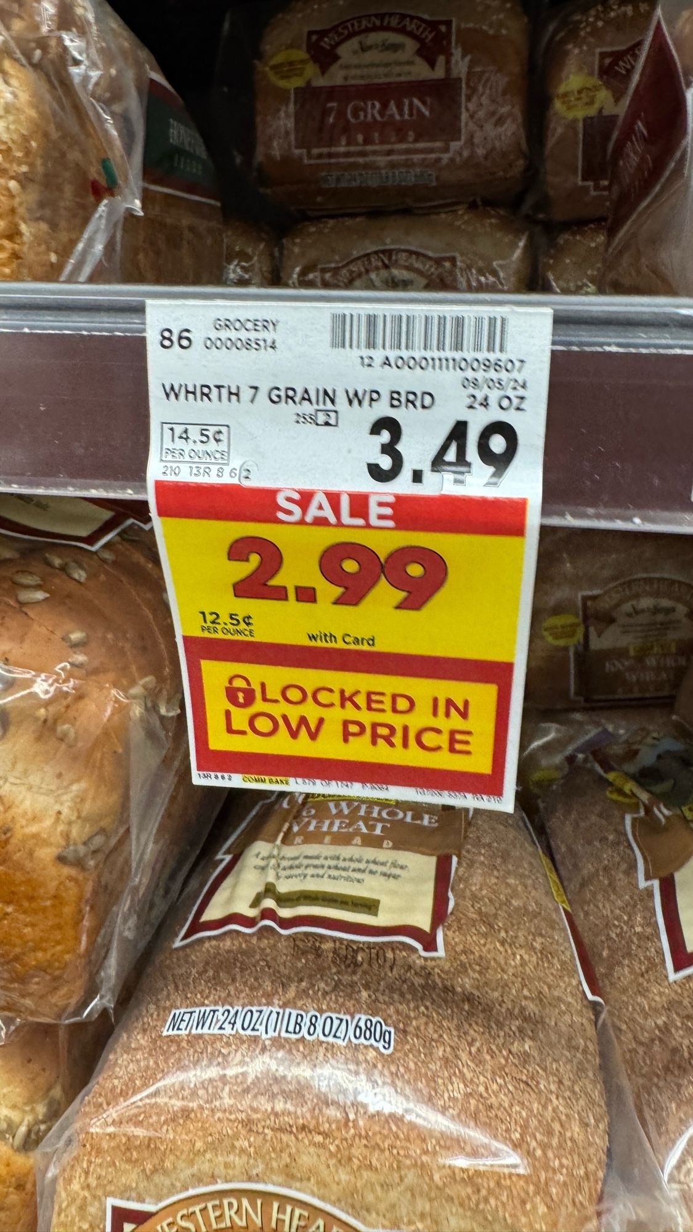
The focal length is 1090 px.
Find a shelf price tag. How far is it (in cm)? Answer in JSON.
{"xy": [350, 536], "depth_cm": 18.5}
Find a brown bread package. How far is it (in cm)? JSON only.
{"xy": [637, 920], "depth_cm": 26.4}
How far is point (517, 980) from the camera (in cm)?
24.4
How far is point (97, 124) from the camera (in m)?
0.229
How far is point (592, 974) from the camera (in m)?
0.262
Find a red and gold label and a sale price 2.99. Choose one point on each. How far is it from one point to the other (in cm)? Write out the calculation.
Red and gold label: pixel (349, 632), depth ≈ 20.1 cm
Sale price 2.99: pixel (343, 571), depth ≈ 19.2 cm
Offset across the image ≈ 1.1 cm
Depth offset = 20.1 − 19.2 = 0.9 cm
Straight-line distance = √(offset across the image² + depth offset²) = √(1.1² + 0.9²) = 1.4 cm
